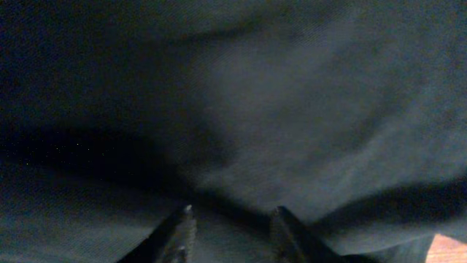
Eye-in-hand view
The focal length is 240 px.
Q: Tool frame: the black fabric at 238,108's up/down offset from the tool axis?
A: up 3.2 cm
Q: how far do the fingers have to go forward to get to the black fabric at 238,108
A: 4.0 cm
Q: How far to the left or right of where the gripper is pointing is the black fabric at 238,108?
A: right 0.4 cm
